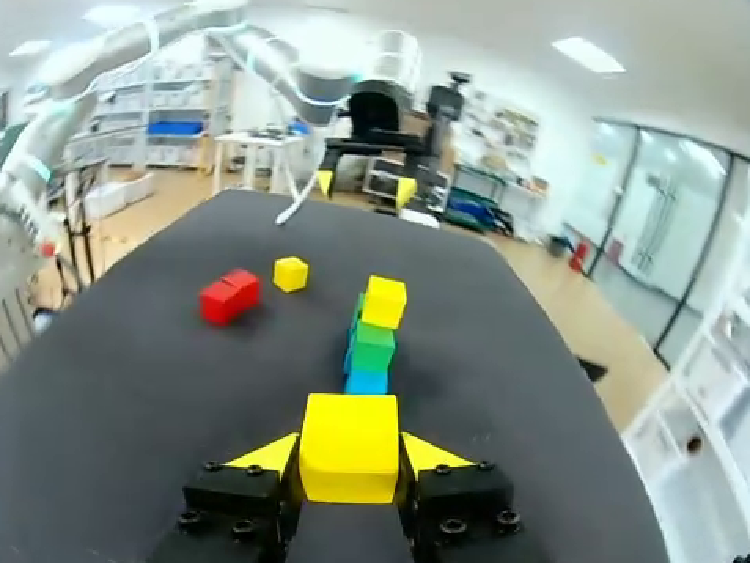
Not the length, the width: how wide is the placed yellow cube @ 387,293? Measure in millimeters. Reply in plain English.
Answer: I'd say 31 millimetres.
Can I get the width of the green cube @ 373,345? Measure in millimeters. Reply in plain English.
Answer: Just about 34 millimetres.
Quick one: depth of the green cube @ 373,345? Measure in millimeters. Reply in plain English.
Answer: About 256 millimetres.
